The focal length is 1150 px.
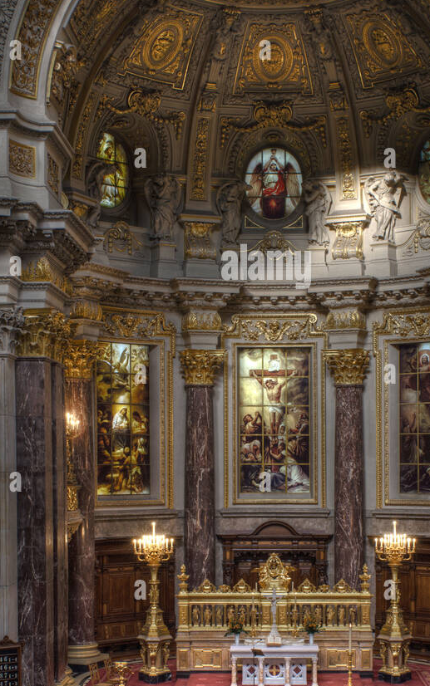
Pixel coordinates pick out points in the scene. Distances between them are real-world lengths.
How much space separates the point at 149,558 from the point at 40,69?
1113cm

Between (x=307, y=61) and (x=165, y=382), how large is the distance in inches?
377

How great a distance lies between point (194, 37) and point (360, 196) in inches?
246

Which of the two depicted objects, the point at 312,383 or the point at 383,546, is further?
the point at 312,383

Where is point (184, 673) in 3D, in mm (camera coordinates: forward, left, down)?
(26094, 683, 7430)

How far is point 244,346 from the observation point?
105 feet

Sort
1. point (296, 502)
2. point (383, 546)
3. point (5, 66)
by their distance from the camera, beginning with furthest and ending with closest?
point (296, 502) > point (383, 546) > point (5, 66)

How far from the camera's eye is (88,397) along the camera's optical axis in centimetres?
2860

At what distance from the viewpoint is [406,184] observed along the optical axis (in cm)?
3088

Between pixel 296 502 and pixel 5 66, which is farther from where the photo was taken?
pixel 296 502

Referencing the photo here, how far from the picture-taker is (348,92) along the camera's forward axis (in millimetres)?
30836

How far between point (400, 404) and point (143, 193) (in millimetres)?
9114

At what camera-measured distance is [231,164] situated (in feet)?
106

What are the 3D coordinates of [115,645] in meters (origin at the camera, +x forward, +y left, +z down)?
(29.52, 2.52, 7.69)

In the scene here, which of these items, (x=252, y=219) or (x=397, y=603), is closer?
(x=397, y=603)

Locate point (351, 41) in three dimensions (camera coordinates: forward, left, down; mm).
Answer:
(29814, -3586, -7959)

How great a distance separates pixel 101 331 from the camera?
1177 inches

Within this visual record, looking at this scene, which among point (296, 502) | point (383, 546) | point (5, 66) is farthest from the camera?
point (296, 502)

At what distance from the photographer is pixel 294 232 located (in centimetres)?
3247

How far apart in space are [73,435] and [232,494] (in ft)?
19.2

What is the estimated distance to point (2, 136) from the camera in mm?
22289

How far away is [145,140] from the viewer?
3147cm

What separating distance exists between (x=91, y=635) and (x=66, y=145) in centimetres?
1159
